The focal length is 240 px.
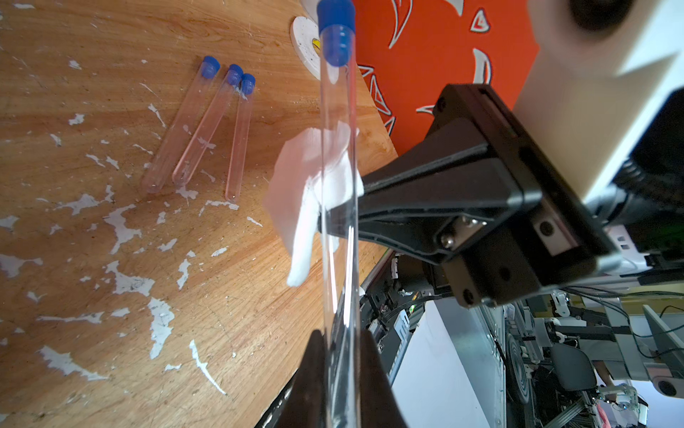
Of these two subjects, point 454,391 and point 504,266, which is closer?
point 504,266

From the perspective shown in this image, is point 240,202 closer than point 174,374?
No

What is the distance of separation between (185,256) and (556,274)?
24.8cm

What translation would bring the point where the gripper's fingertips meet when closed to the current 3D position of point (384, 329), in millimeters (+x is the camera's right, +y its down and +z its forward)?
(59, 125, 272)

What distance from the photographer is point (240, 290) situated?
8.98 inches

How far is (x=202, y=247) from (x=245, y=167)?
0.096 metres

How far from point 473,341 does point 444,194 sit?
0.690 m

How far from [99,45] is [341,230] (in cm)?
26.5

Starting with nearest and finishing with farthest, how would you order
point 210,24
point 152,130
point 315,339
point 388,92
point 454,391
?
1. point 315,339
2. point 152,130
3. point 210,24
4. point 454,391
5. point 388,92

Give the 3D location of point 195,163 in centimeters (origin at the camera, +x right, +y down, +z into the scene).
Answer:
(-14.4, -3.9, 22.8)

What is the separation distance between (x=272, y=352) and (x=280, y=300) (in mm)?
45

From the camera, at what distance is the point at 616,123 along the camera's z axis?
3.28 inches

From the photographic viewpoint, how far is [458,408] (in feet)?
1.525

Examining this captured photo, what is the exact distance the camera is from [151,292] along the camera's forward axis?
18.0cm

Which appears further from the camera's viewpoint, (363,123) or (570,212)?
(363,123)

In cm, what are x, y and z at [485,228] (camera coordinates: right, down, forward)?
(6.5, 0.9, 11.2)

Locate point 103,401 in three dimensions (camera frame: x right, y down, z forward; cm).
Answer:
(-15.0, 11.3, 14.8)

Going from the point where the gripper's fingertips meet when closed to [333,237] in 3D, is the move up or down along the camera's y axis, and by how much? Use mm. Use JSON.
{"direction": "up", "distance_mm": 38}

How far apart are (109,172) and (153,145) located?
4.0 centimetres

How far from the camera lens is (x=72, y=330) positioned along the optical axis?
14.7 centimetres

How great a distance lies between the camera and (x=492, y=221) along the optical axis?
4.19 inches

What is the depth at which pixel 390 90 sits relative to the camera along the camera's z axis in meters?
0.653

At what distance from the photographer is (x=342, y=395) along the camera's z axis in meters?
0.088

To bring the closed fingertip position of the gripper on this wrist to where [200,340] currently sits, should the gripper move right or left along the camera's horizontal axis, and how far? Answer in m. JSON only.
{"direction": "left", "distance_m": 0.118}

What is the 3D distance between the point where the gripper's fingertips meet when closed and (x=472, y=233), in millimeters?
75

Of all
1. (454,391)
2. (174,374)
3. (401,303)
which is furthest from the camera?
(454,391)

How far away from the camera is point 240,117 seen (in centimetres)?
28.5
